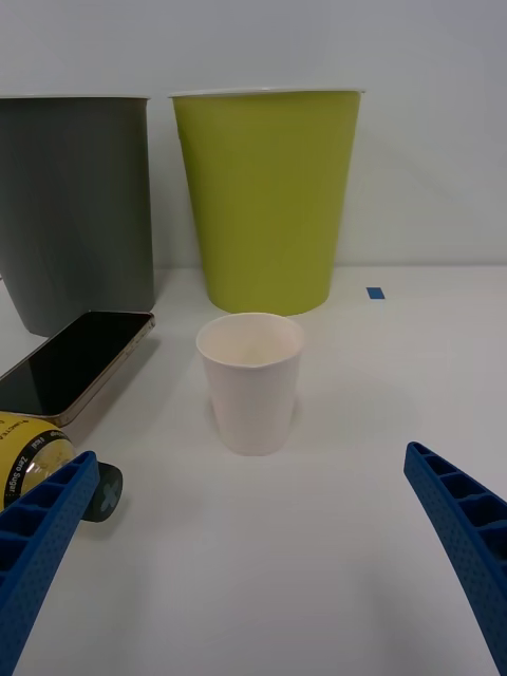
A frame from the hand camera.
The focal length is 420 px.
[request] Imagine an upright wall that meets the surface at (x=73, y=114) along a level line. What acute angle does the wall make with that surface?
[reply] 12 degrees
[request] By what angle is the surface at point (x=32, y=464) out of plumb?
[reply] 24 degrees
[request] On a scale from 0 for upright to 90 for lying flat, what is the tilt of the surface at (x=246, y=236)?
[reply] 4 degrees
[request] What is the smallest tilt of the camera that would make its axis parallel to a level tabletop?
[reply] 29 degrees
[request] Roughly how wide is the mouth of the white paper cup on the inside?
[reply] 0.067 m
